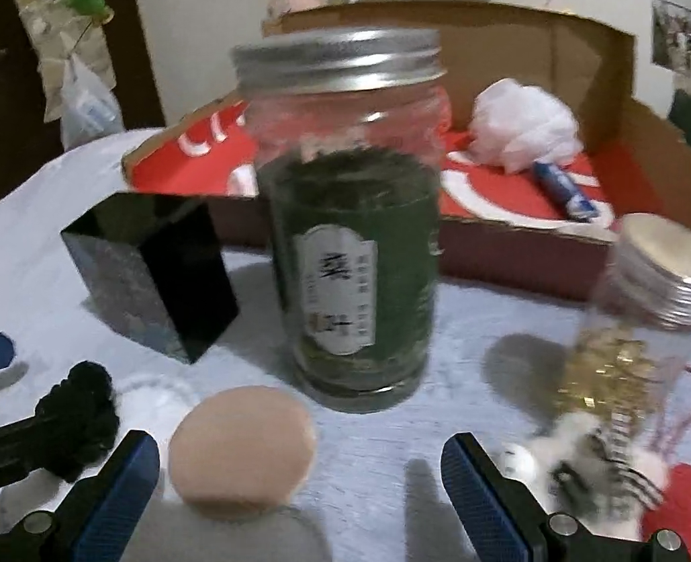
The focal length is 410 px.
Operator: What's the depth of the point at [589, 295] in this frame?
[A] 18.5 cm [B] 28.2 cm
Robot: A
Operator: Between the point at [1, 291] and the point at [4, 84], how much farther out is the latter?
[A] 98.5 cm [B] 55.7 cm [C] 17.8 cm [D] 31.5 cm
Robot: B
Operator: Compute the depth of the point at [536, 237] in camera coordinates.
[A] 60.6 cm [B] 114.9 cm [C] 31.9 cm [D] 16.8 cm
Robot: D
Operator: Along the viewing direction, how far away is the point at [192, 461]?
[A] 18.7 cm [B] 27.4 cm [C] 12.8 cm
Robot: C
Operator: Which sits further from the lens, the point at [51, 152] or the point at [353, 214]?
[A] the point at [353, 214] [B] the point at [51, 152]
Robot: B
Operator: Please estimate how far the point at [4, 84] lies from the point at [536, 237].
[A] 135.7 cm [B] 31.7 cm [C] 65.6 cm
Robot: A
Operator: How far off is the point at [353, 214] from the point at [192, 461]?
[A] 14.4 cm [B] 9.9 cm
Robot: B
